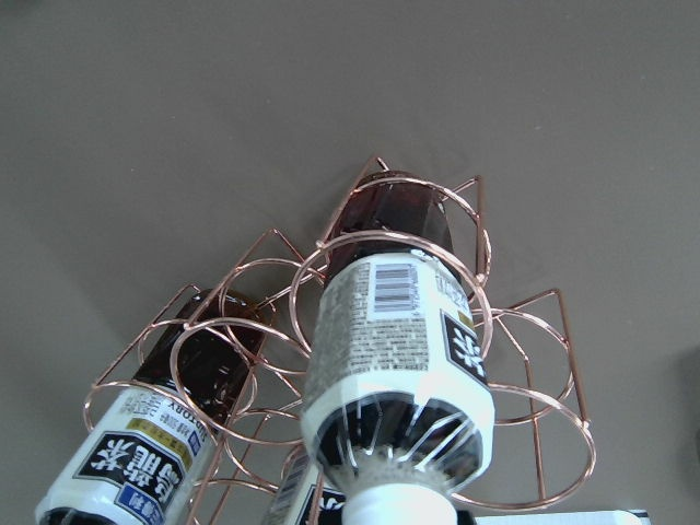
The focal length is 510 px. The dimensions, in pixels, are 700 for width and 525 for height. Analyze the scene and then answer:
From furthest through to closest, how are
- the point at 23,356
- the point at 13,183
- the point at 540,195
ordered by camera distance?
the point at 23,356 > the point at 13,183 > the point at 540,195

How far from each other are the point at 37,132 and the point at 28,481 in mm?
530

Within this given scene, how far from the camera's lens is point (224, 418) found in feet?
0.958

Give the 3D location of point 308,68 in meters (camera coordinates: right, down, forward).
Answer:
(-0.024, -0.110, 0.290)

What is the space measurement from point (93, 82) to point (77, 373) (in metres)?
0.309

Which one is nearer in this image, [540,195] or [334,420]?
[334,420]

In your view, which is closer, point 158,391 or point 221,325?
point 158,391

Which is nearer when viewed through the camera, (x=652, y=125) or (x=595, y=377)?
(x=652, y=125)

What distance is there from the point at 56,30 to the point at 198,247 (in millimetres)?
165

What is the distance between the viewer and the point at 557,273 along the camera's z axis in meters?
0.322

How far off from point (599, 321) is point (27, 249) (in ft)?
1.475

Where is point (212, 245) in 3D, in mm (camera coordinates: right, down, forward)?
(-103, -11, 377)

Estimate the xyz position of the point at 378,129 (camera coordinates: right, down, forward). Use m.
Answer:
(0.016, -0.078, 0.299)

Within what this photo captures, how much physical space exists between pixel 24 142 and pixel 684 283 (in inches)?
17.88

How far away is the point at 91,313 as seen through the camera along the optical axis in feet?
1.478

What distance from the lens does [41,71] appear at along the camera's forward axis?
1.089ft

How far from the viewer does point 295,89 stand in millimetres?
298

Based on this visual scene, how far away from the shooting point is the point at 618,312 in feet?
1.068

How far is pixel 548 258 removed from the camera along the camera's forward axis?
0.318 m

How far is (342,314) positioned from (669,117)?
0.670 feet

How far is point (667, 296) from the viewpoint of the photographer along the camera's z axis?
0.312 m

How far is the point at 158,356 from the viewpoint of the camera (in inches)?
11.51

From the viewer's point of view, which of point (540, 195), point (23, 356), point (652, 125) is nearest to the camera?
point (652, 125)
